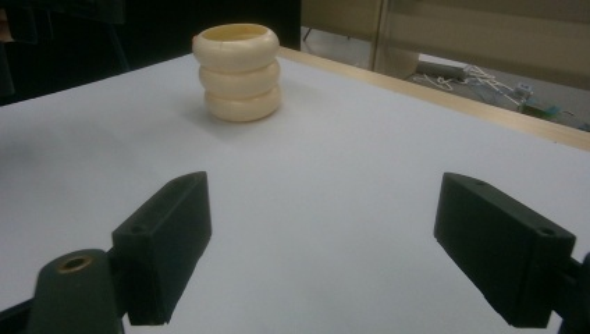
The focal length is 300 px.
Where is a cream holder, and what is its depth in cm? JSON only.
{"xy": [234, 48], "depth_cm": 32.3}
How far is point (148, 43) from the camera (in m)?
0.924
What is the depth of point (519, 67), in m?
1.303
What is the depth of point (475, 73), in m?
2.146
